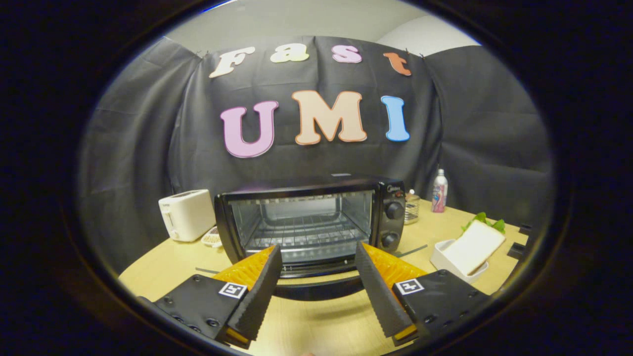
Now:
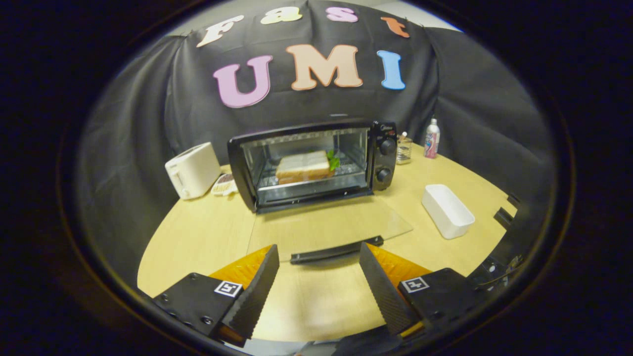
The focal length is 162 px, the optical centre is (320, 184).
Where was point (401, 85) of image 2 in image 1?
[406, 135]
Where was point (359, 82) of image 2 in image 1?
[363, 135]
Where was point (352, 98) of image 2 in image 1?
[356, 154]
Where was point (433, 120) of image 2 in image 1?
[440, 171]
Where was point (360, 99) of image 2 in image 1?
[365, 154]
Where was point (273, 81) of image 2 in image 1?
[277, 132]
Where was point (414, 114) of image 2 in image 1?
[419, 167]
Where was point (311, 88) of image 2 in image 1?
[315, 143]
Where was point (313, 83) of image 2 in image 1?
[317, 137]
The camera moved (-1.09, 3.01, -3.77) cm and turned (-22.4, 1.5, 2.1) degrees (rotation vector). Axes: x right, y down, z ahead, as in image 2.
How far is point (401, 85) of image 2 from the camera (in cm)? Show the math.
Match in image 1: (406, 135)
Lens distortion: too large to triangulate
Depth: about 66.9 cm
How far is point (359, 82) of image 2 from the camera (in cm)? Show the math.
Match in image 1: (363, 135)
Lens distortion: too large to triangulate
Depth: about 64.6 cm
